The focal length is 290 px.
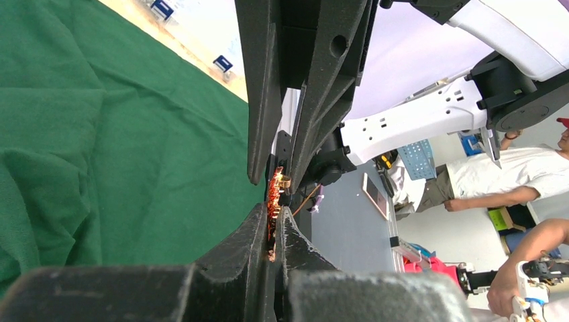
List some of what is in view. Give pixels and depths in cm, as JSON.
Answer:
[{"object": "brooch", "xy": [274, 194], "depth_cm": 14.2}]

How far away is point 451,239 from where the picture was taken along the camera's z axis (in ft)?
7.427

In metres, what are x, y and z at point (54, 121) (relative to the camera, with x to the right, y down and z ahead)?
(-0.180, -0.031, 0.221)

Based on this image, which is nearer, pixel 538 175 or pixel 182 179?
pixel 182 179

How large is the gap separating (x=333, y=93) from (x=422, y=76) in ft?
2.119

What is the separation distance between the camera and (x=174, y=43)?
0.462 meters

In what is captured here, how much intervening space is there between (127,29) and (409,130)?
0.424 metres

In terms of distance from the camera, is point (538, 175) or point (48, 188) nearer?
point (48, 188)

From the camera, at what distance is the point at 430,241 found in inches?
91.99

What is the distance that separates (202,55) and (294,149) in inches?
15.91

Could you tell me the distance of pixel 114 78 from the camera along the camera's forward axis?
35.4 cm

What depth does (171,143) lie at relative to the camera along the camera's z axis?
391 mm

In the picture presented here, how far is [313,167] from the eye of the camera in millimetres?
485

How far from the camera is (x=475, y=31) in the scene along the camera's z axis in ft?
0.894

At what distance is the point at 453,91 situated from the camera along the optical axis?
0.396 m

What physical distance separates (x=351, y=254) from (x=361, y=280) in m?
0.661

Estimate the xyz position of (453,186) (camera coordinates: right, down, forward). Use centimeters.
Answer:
(113.4, 16.3, 196.6)

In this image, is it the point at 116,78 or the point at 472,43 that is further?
the point at 472,43
